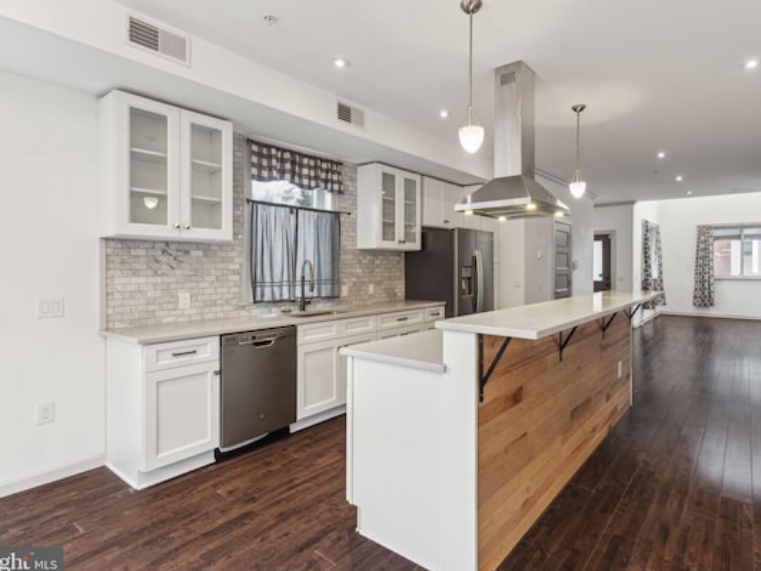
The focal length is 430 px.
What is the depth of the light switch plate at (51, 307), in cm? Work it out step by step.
Endpoints: (37, 307), (64, 307)
True span: about 16.5 cm
Span in pixels = 64 - 37 = 27 px
Depth = focal length * true span / span in pixels = 430 * 16.5 / 27 = 262.8 cm
